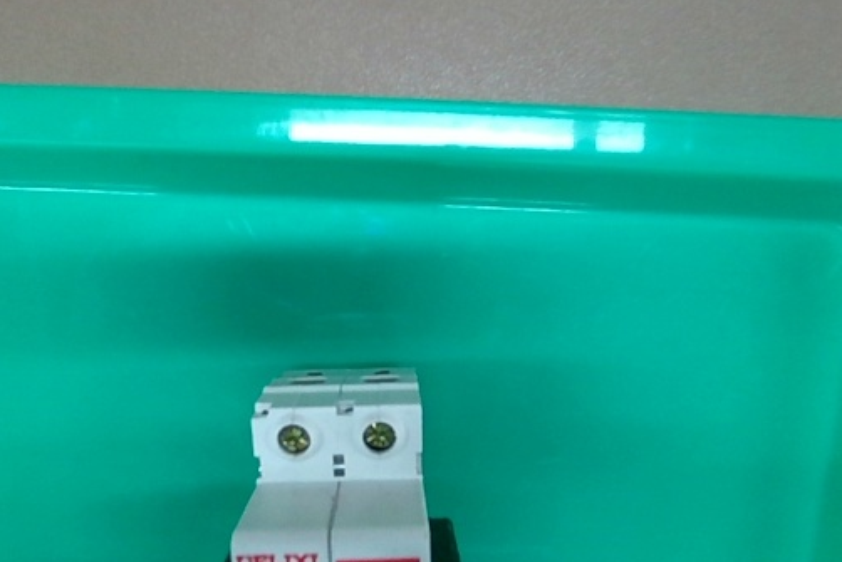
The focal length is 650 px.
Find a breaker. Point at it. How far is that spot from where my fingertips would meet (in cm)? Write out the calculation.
Where the fingertips would meet: at (346, 554), depth: about 16.4 cm
Breaker: at (331, 537), depth: about 11.9 cm
Forward = object depth - fingertip depth = 11.9 - 16.4 = -4.5 cm
Right of the fingertips: about 0.0 cm
Down from the fingertips: about -1.9 cm
Straight-line distance = sqrt(forward^2 + right^2 + down^2) = sqrt((-4.5)^2 + 0.0^2 + (-1.9)^2) = 4.9 cm
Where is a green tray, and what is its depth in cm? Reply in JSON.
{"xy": [656, 314], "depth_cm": 19.0}
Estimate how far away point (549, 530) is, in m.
0.201
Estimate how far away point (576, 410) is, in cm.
19.5
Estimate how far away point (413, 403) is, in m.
0.140
